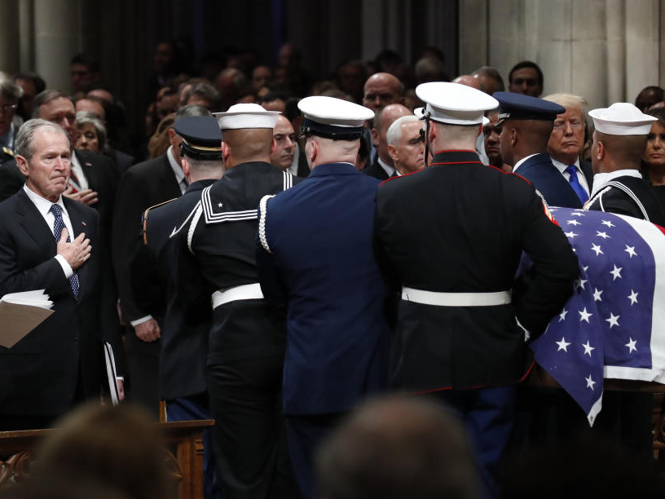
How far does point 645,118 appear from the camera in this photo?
11.2 meters

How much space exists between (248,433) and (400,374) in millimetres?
1155

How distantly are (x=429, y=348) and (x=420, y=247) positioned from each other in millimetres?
362

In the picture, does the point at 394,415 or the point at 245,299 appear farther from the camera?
the point at 245,299

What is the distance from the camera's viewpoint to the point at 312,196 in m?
9.41

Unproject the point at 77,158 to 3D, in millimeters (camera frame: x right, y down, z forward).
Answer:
(-1617, -575, 15679)

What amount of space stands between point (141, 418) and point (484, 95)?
5133 millimetres

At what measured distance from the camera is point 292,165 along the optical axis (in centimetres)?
1534

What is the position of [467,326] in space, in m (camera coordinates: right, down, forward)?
(0.48, 0.27, 8.79)

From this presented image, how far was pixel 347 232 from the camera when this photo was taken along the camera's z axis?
9297 mm

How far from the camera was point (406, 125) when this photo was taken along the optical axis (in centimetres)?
1288

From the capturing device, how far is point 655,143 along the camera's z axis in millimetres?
13674

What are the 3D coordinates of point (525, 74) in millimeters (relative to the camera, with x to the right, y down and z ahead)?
(1535, -1392, 19715)

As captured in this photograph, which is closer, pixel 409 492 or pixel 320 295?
pixel 409 492

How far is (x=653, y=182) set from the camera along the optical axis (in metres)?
13.9

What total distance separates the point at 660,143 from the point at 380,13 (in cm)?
3029

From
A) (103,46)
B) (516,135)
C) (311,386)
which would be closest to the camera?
(311,386)

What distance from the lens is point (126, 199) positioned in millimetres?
14208

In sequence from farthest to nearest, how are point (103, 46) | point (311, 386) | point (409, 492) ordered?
1. point (103, 46)
2. point (311, 386)
3. point (409, 492)

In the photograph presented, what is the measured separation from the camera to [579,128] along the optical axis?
43.9ft

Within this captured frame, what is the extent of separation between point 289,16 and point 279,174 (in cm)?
3982

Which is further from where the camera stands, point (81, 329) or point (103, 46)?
point (103, 46)

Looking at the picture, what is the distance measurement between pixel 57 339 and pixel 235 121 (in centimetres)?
152
